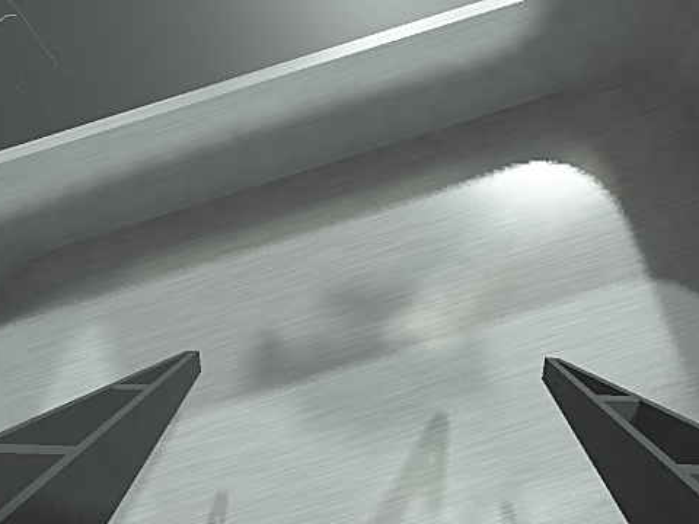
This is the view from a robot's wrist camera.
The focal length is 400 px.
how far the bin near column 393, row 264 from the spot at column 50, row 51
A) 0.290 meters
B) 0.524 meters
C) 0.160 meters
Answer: C
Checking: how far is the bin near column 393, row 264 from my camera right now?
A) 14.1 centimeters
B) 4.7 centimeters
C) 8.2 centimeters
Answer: A
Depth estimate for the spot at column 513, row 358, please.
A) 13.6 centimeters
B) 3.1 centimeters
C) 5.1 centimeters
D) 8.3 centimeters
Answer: A
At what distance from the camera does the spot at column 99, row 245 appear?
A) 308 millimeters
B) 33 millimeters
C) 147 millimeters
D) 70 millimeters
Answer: C
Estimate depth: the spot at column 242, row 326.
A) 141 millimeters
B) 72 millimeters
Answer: A
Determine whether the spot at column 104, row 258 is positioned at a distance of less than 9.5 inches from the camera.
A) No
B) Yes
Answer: B
